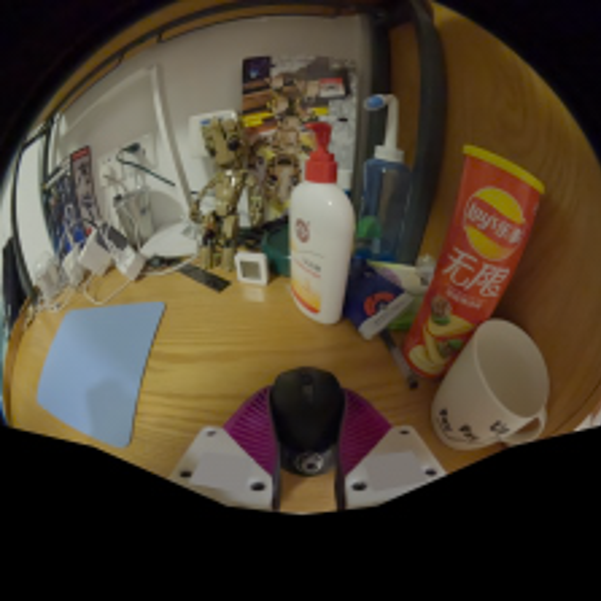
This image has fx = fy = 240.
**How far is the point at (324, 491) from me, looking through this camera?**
around 13.4 cm

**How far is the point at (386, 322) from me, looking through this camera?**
around 24.0 cm

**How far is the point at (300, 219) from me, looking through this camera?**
around 20.3 cm

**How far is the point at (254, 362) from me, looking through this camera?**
around 23.0 cm

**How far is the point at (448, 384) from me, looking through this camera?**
around 15.4 cm

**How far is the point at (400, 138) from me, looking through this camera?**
around 30.3 cm

